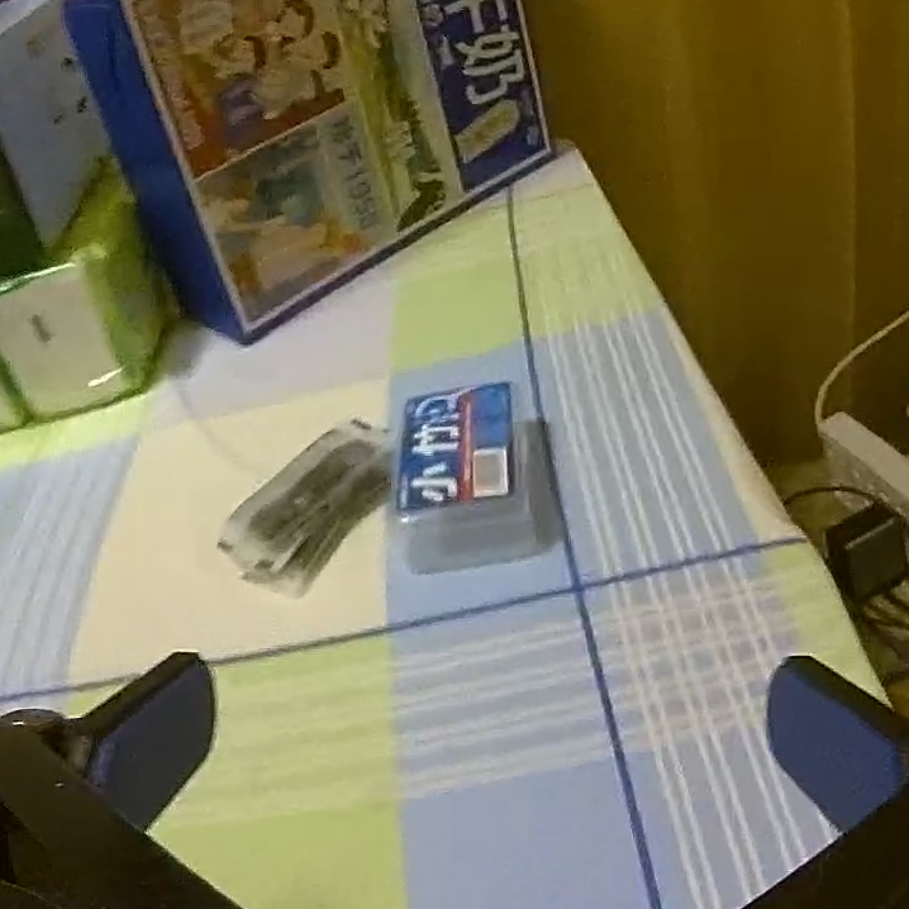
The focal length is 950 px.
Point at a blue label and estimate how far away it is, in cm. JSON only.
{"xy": [453, 434], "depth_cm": 40.1}
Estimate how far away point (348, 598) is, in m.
0.385
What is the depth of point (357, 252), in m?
0.589
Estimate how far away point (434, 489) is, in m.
0.377
